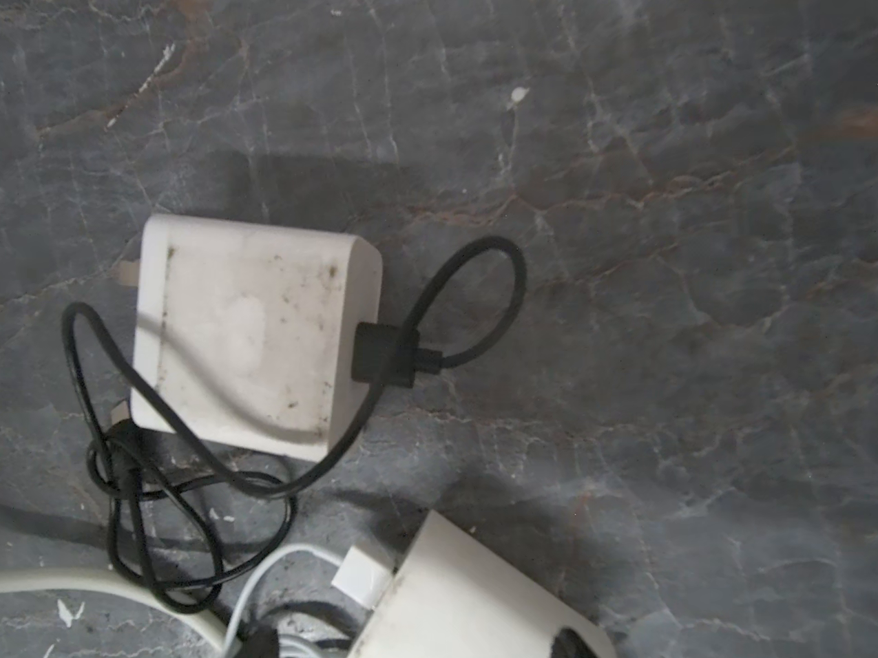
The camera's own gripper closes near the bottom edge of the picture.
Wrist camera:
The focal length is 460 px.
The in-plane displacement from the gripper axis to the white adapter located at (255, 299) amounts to 3.8 centimeters to the left and 5.3 centimeters up.
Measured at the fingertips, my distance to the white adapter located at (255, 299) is 8.2 centimeters.
